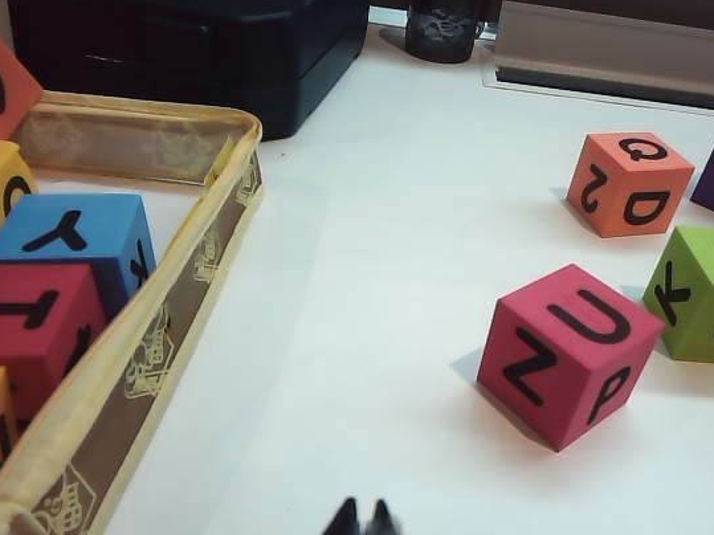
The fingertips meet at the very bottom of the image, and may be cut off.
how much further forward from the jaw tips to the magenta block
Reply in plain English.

The along-axis distance from the fingertips to the magenta block works out to 12.4 centimeters.

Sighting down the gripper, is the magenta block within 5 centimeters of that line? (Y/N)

N

